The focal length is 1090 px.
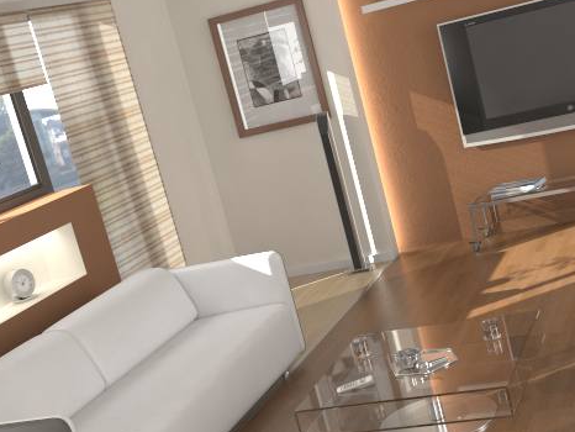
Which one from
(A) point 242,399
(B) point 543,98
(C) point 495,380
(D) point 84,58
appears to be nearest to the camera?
(C) point 495,380

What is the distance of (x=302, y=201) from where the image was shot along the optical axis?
8132 millimetres

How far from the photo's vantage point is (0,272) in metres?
6.08

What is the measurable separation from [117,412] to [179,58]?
154 inches

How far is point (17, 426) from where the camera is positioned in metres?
4.06

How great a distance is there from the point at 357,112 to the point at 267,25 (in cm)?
89

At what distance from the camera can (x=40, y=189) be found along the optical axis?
6655 millimetres

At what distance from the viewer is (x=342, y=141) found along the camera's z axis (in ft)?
26.0

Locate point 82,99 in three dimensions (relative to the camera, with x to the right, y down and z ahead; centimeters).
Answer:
(-126, -71, 684)

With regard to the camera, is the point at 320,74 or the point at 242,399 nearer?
the point at 242,399

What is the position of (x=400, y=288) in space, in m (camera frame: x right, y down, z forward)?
(0.74, 0.47, 7.13)

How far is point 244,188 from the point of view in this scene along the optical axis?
8.27 meters

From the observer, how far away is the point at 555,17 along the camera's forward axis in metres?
7.34

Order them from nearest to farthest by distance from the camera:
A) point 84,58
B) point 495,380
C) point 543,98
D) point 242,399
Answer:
1. point 495,380
2. point 242,399
3. point 84,58
4. point 543,98

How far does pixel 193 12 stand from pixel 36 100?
65.6 inches

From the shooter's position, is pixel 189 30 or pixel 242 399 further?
pixel 189 30

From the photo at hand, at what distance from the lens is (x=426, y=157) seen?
26.2ft

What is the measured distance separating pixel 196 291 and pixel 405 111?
2.53 metres

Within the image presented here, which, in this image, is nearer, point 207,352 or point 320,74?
point 207,352

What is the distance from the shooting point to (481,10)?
7.59 metres

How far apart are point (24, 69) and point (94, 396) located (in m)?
2.15

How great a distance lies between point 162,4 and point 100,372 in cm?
362

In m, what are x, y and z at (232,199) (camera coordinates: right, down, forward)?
(-0.41, -0.12, 8.33)
